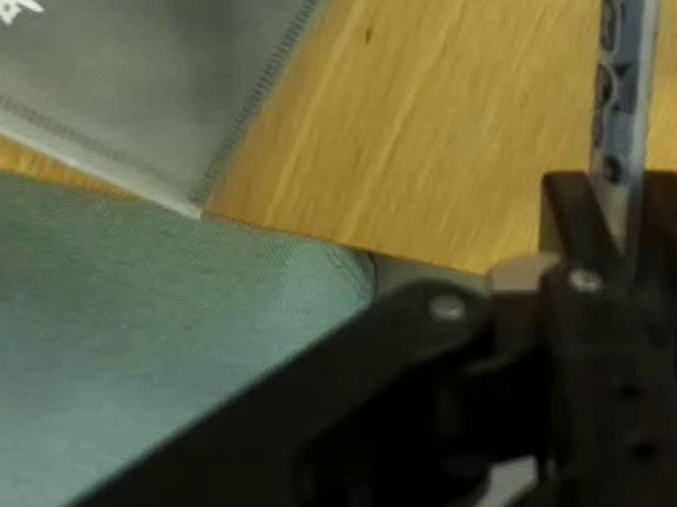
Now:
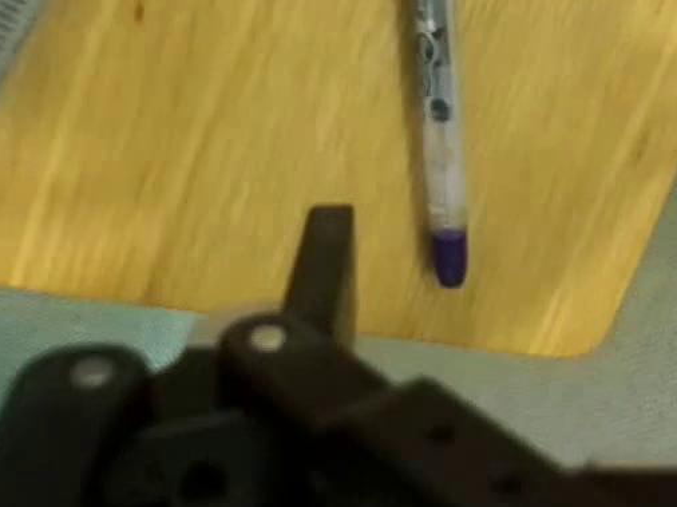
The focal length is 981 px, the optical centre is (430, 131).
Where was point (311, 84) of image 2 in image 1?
[479, 91]
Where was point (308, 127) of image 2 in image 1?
[474, 122]
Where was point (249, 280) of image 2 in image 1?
[424, 231]
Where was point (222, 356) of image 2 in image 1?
on the gripper
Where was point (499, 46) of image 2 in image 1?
hidden
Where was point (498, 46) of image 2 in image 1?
hidden
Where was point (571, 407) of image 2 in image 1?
hidden
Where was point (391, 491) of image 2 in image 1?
on the gripper
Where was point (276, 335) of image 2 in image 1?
on the gripper
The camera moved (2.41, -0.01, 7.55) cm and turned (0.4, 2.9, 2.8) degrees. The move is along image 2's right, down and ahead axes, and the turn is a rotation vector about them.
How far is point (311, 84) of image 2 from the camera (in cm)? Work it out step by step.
Match in image 1: (479, 91)
Lens distortion: small
Corrected for the turn = (479, 91) rotated by (-0.4, -2.9, -2.8) degrees = (427, 97)
Shift in x = 427 - 311 = 116 px
Pixels from centre = 427 - 430 = -3 px
Depth = (focal length · move right - pixels from centre · move ahead) / shift = (981 · 2.41 - (-3) · 7.55) / 116 = (2364.21 - (-22.65)) / 116 = 2386.86 / 116 = 20.6 cm
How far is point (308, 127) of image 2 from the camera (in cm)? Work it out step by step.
Match in image 1: (474, 122)
Lens distortion: small
Corrected for the turn = (474, 122) rotated by (-0.4, -2.9, -2.8) degrees = (424, 128)
Shift in x = 424 - 308 = 116 px
Pixels from centre = 424 - 430 = -6 px
Depth = (focal length · move right - pixels from centre · move ahead) / shift = (981 · 2.41 - (-6) · 7.55) / 116 = (2364.21 - (-45.3)) / 116 = 2409.51 / 116 = 20.8 cm
